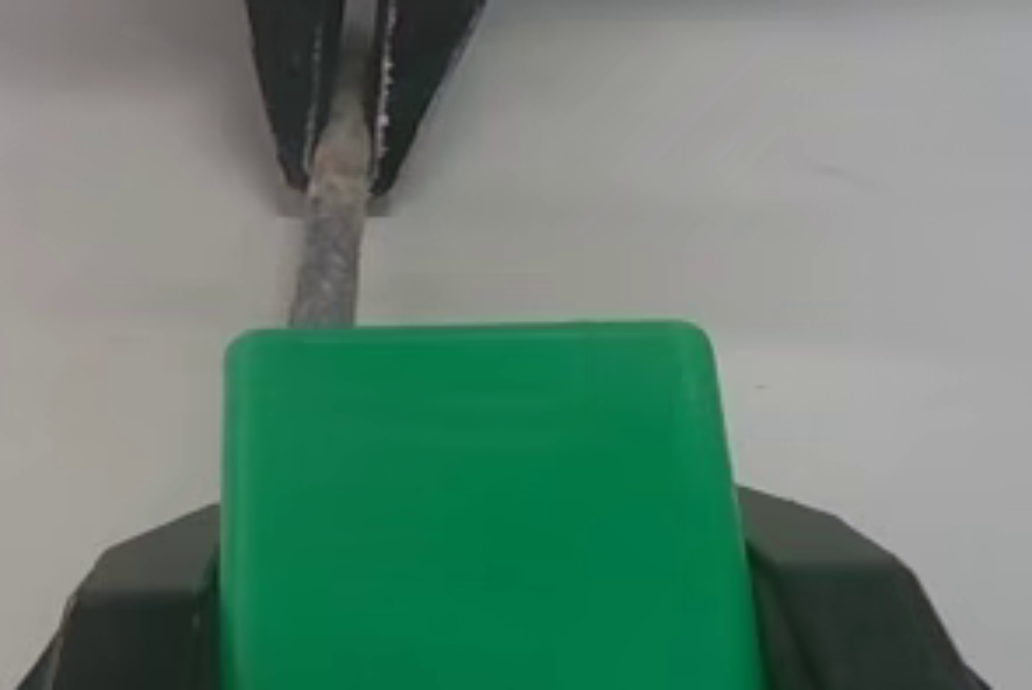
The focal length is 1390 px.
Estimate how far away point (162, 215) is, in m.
0.12
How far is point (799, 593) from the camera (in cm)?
7.4
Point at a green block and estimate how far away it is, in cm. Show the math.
Position in the image: (491, 649)
Endpoints: (225, 638), (753, 627)
Size in pixels = √((753 − 225)² + (638 − 627)²) = 528 px
Physical size ≈ 2.8 cm
Depth = focal length × physical size ÷ size in pixels = 1390 × 2.8 ÷ 528 = 7.4 cm
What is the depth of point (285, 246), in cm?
11.7
